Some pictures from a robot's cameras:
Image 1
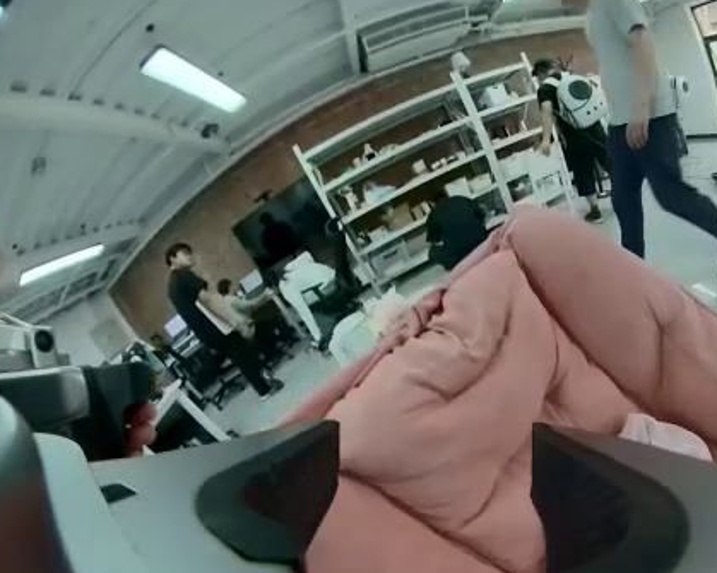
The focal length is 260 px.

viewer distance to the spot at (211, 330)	2.96 m.
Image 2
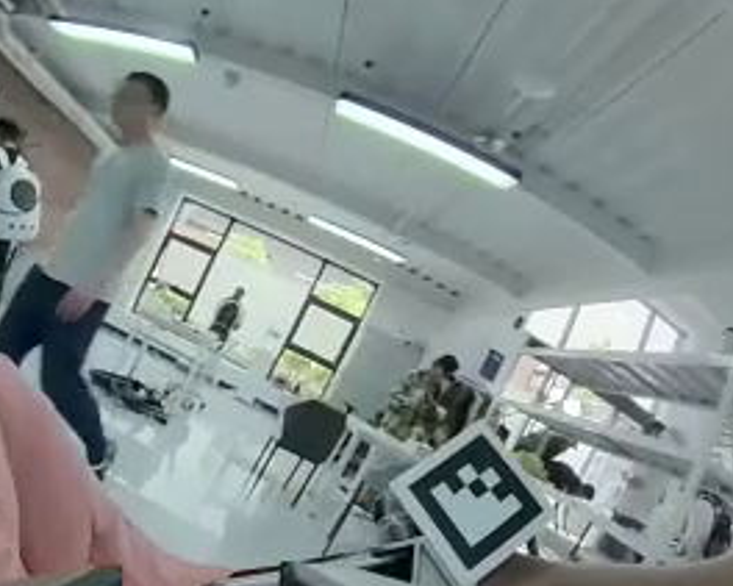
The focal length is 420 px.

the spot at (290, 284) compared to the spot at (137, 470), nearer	The spot at (137, 470).
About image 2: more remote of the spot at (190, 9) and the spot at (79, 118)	The spot at (79, 118).
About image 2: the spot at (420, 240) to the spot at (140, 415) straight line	3.85 m.
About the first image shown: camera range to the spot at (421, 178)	3.14 m.
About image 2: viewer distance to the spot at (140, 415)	3.24 m.
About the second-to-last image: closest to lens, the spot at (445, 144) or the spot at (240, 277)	The spot at (445, 144).
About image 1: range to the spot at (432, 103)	3.04 m.
